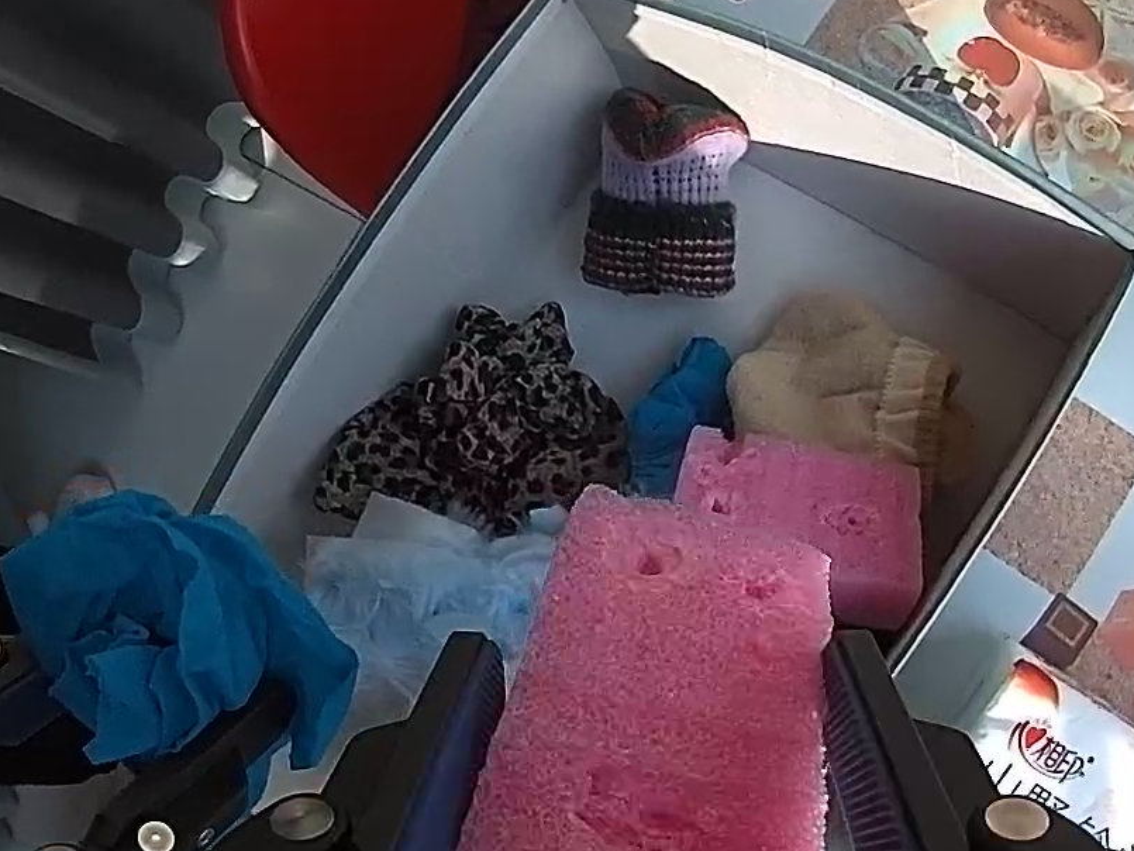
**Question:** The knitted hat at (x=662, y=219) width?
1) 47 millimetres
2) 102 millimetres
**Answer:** 1

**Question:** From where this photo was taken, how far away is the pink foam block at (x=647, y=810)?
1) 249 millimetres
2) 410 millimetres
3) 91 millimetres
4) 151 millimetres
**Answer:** 3

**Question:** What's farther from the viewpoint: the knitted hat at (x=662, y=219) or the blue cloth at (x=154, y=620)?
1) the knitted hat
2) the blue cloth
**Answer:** 1

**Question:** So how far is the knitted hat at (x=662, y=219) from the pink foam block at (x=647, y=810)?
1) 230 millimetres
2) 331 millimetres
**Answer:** 1

